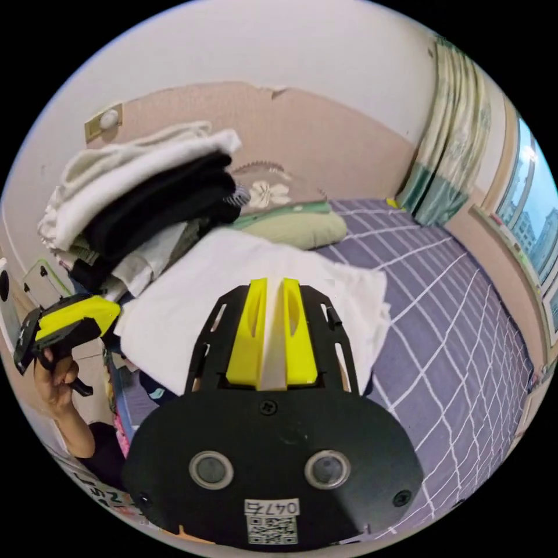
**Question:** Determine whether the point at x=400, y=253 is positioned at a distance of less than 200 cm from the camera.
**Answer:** yep

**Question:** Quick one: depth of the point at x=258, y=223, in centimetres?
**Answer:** 51

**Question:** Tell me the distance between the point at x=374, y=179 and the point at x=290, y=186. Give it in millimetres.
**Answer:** 1159

